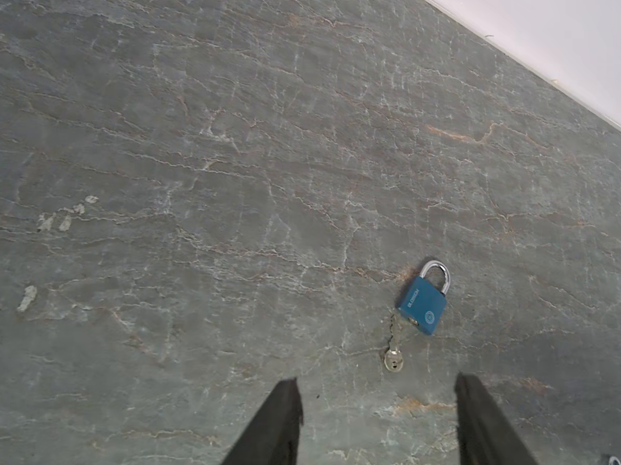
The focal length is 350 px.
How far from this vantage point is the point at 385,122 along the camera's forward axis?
365 millimetres

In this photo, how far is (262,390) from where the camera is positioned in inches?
10.74

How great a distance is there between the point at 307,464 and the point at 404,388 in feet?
0.30

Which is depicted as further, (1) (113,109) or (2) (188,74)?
(2) (188,74)

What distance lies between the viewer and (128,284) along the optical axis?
0.27 m

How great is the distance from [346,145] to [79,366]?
25.7 centimetres

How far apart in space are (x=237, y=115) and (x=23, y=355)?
0.21 m

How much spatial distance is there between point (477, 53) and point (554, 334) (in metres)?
0.35

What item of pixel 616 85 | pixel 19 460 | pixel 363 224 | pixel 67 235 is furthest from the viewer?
pixel 616 85

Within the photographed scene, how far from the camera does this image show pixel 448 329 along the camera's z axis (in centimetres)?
31.7

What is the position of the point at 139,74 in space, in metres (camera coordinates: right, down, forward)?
(-0.142, -0.128, 0.319)

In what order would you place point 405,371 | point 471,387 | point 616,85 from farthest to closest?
1. point 616,85
2. point 405,371
3. point 471,387

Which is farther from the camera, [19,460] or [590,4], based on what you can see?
[590,4]

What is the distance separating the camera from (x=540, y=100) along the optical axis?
44.4 cm

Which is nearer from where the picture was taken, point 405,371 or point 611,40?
point 405,371

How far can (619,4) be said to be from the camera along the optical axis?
1.220 feet

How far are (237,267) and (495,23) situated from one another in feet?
1.56

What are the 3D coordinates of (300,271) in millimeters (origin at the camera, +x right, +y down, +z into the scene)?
(-5, 30, 302)

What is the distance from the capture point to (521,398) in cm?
31.4

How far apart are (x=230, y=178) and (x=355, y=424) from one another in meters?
0.21

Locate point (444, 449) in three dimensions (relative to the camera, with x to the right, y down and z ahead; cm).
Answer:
(11.3, 16.8, 28.7)

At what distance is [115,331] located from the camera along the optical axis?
26.5 cm

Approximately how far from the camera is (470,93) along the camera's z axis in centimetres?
41.2
